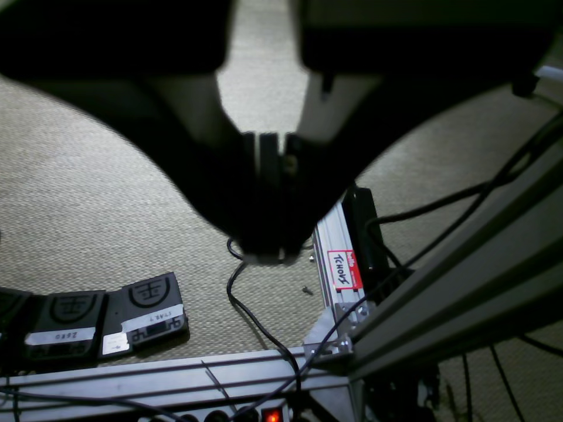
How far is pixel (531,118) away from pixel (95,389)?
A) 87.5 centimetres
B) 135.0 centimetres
B
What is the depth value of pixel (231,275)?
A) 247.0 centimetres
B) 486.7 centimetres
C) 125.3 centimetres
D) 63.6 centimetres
D
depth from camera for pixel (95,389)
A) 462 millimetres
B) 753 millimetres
A
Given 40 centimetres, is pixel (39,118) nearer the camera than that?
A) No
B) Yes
A
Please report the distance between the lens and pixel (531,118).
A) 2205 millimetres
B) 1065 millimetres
B
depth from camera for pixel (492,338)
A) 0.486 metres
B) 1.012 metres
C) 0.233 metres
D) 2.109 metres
C
